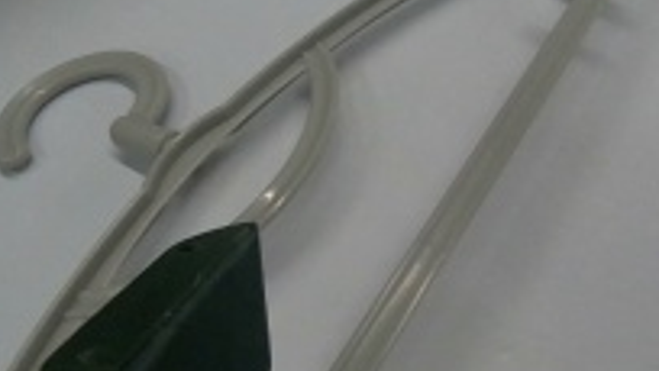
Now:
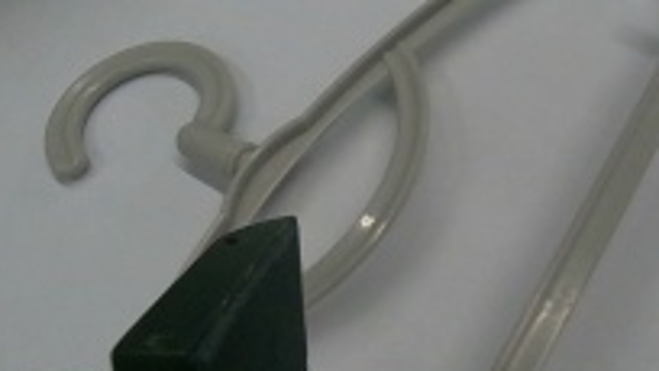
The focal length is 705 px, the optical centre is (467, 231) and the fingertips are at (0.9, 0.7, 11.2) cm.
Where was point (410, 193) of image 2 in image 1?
[313, 171]
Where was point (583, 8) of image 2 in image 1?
[493, 13]
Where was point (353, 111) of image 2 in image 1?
[276, 106]
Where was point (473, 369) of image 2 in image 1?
[351, 325]
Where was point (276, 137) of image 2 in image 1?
[198, 124]
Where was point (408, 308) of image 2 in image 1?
[307, 270]
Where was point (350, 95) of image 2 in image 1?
[269, 89]
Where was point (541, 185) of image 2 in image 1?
[439, 162]
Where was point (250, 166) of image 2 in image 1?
[172, 149]
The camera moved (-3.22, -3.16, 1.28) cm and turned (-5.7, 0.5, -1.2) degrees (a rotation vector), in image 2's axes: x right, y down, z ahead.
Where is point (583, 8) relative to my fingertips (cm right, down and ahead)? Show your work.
In image 1: (493, 13)
Lens distortion: small
Without the rotation = (493, 13) rotated by (5.7, -0.5, 1.2) degrees = (493, -66)
Shift in x = 493 - 583 = -90 px
Pixels from centre = 493 - 467 = 26 px
Depth = (focal length × move right - pixels from centre × move ahead) / shift = (705 × (-3.22) - 26 × 1.28) / (-90) = (-2270.1 - 33.28) / (-90) = -2303.38 / (-90) = 25.6 cm
Right of the camera = (x - centre x) × depth / focal length = (583 - 467) × 25.6 / 705 = 4.2 cm
Down from the camera = (y - centre y) × depth / focal length = (8 - 231) × 25.6 / 705 = -8.1 cm
From the fingertips = (right, down, depth) - fingertips = (4.2, -8.1, 25.6) - (0.9, 0.7, 11.2) = (3.3, -8.8, 14.4) cm
Would closing now pinch that exact spot? no
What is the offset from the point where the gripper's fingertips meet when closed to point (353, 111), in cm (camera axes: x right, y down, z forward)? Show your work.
In image 1: (276, 106)
Lens distortion: small
Without the rotation = (276, 106) rotated by (5.7, -0.5, 1.2) degrees = (268, 28)
Shift in x = 268 - 353 = -85 px
Pixels from centre = 268 - 467 = -199 px
Depth = (focal length × move right - pixels from centre × move ahead) / shift = (705 × (-3.22) - (-199) × 1.28) / (-85) = (-2270.1 - (-254.72)) / (-85) = -2015.38 / (-85) = 23.7 cm
Right of the camera = (x - centre x) × depth / focal length = (353 - 467) × 23.7 / 705 = -3.8 cm
Down from the camera = (y - centre y) × depth / focal length = (111 - 231) × 23.7 / 705 = -4.0 cm
From the fingertips = (right, down, depth) - fingertips = (-3.8, -4.0, 23.7) - (0.9, 0.7, 11.2) = (-4.7, -4.7, 12.5) cm
Would closing now pinch that exact spot? no
